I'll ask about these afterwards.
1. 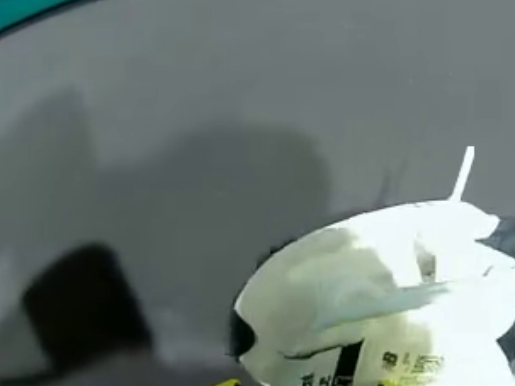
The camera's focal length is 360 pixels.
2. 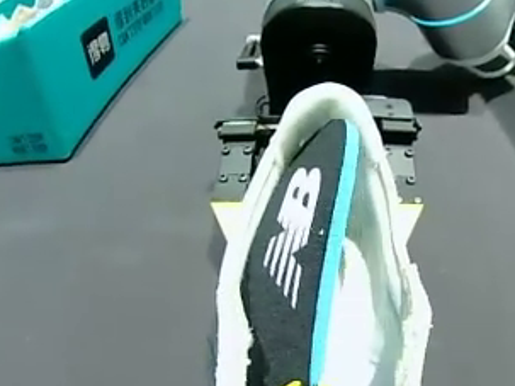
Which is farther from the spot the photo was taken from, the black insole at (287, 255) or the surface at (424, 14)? surface at (424, 14)
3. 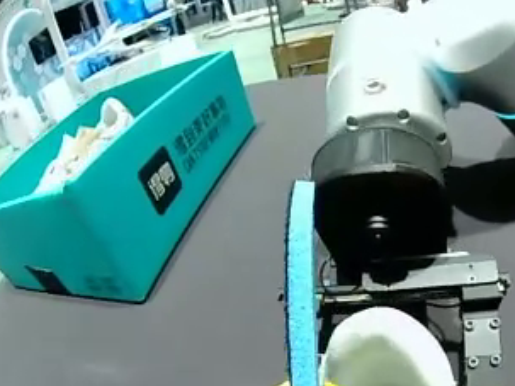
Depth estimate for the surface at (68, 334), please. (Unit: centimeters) 34
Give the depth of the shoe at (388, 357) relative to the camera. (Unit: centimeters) 11
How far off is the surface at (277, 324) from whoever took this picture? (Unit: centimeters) 27
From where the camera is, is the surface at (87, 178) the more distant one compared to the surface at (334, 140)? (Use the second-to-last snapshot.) yes
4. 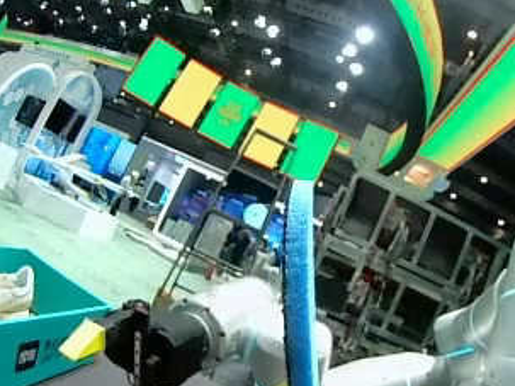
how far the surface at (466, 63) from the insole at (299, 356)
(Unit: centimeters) 598
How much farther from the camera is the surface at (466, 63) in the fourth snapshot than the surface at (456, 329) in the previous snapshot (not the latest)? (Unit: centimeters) 448
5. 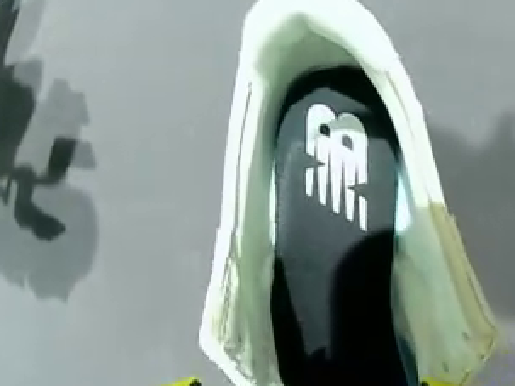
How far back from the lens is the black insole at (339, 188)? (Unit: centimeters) 17
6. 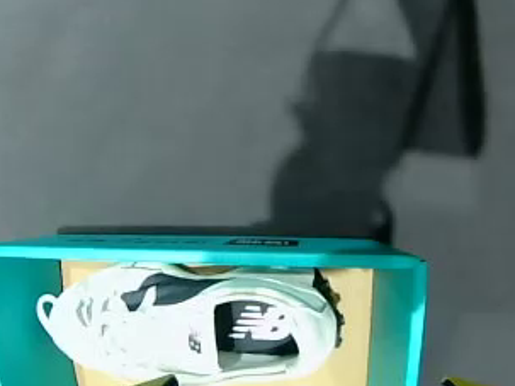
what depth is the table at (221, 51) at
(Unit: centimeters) 37
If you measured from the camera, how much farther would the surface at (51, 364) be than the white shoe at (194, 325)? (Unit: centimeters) 8
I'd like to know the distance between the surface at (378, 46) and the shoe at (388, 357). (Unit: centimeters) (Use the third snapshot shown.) 24
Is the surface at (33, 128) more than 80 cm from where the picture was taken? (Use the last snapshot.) no
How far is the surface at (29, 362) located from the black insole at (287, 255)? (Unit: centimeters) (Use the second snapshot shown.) 20
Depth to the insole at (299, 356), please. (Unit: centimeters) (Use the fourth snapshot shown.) 8
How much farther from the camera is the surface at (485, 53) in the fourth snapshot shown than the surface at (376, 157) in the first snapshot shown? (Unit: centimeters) 415
